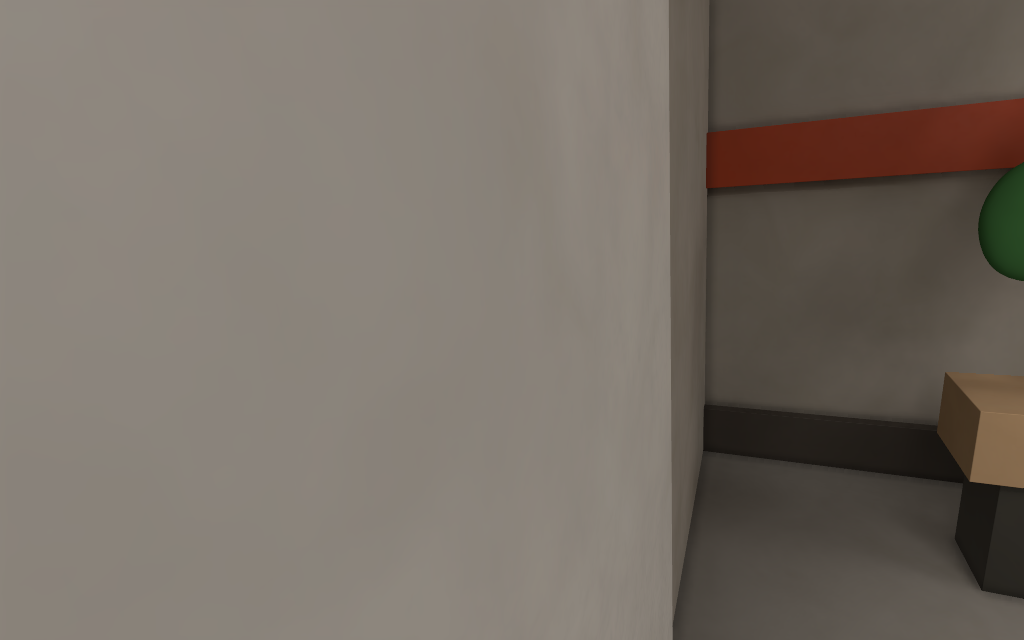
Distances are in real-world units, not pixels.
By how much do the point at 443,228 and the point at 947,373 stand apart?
204.4cm

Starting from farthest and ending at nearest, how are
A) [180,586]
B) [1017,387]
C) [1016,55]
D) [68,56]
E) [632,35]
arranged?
[1016,55], [1017,387], [632,35], [180,586], [68,56]

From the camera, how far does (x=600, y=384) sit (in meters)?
0.590

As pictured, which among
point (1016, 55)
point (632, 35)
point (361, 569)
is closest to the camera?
point (361, 569)

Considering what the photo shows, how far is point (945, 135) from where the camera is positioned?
182.8 centimetres

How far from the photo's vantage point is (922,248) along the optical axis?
1998 millimetres

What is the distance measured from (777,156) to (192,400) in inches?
90.57

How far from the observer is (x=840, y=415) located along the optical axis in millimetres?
2274

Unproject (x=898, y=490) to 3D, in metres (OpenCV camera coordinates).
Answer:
(1.542, 0.680, 2.095)

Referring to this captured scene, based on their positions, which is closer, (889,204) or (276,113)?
(276,113)

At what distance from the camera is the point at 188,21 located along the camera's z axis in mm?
151

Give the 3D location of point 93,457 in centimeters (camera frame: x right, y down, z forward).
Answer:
(-10.6, 3.5, 13.2)

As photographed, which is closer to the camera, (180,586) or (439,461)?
(180,586)

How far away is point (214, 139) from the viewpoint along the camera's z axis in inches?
6.28

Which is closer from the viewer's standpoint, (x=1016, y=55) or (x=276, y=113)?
(x=276, y=113)

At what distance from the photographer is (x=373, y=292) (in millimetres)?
229

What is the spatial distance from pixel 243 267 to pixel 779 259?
93.69 inches

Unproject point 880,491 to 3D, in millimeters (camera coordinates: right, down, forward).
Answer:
(1473, 685, 2099)

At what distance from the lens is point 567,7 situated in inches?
17.68

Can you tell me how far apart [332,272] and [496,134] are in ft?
0.565

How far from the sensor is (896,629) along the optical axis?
1495 mm

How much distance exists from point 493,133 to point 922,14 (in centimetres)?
227.1

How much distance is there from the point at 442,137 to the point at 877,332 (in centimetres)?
240.5
